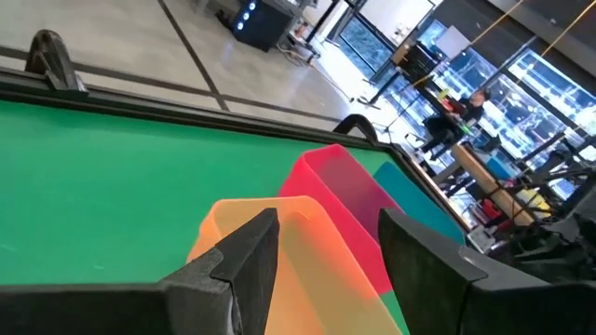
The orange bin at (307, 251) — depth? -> 0.33 m.
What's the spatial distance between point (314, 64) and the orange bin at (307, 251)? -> 3.94 m.
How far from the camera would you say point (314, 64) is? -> 3.97 m.
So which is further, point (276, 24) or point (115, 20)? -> Point (276, 24).
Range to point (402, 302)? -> 0.09 m.
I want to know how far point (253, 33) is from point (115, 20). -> 1.35 m.
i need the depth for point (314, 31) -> 3.61 m.
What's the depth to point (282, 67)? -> 3.23 m.
